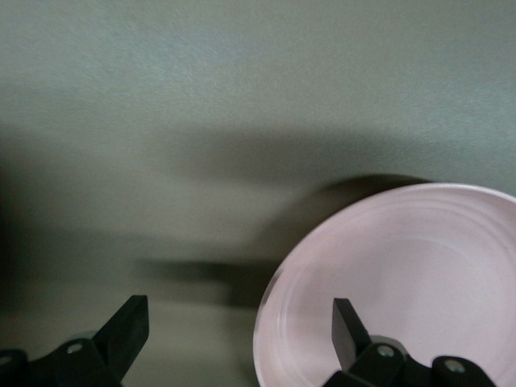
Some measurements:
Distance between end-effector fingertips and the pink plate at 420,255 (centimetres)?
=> 11.9 cm
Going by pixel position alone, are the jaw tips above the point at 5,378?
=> yes
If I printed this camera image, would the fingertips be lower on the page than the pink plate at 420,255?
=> yes
